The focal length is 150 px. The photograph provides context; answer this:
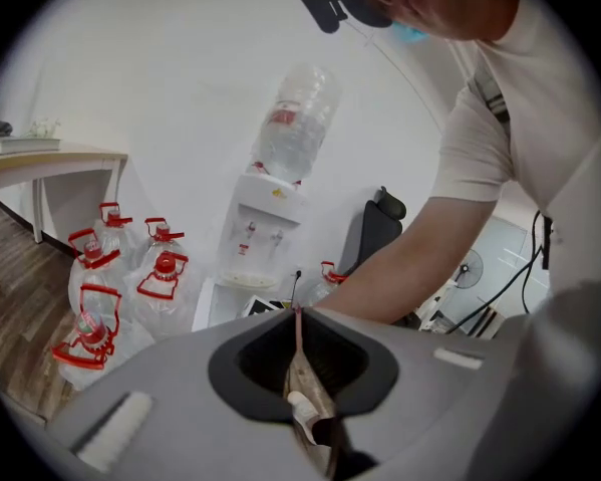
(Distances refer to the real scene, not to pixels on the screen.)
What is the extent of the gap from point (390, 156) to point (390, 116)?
1.051 feet

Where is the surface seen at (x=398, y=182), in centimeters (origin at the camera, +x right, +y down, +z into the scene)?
(81.3, -47.6, 108.0)

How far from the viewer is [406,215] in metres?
1.23

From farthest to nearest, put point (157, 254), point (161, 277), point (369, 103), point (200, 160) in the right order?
point (369, 103)
point (200, 160)
point (157, 254)
point (161, 277)

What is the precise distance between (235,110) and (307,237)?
2.657 feet

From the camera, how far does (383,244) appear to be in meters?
1.03

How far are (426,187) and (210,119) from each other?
6.127 ft

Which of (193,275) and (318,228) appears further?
(318,228)

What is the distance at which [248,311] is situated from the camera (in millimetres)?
246

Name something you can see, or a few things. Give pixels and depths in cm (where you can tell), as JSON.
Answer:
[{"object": "white water dispenser", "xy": [262, 221]}, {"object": "upturned bottle", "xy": [299, 123], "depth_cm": 47.2}]

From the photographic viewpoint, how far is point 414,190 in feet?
3.89

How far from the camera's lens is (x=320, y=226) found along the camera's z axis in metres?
0.96

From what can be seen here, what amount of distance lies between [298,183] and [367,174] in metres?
0.61

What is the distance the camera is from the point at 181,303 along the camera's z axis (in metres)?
0.38

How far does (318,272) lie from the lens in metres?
1.07

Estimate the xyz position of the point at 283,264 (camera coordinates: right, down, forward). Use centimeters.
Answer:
(-7.2, 10.2, 63.1)

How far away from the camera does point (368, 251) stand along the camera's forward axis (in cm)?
95.8

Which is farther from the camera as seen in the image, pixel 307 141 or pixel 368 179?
pixel 368 179
